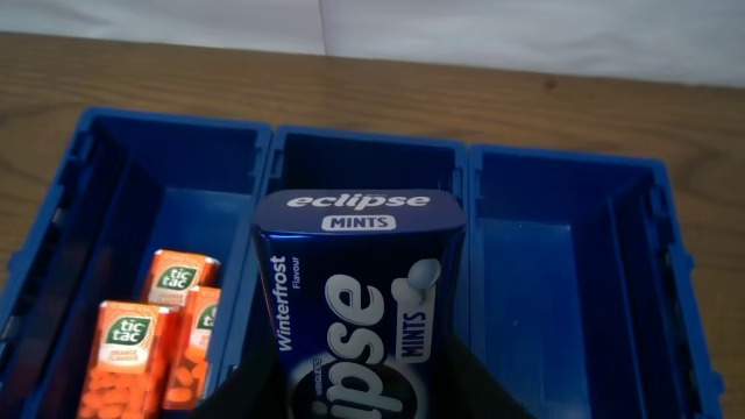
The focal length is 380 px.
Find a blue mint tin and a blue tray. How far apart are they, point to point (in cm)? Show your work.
Blue mint tin: at (354, 304), depth ≈ 6.6 cm
Blue tray: at (569, 268), depth ≈ 24.9 cm
Offset across the image ≈ 13.5 cm
Depth offset = 24.9 - 6.6 = 18.3 cm
Straight-line distance = √(offset across the image² + depth offset²) = √(13.5² + 18.3²) = 22.7 cm
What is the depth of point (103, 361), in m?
0.193
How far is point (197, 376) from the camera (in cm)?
19.6
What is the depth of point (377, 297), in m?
0.065
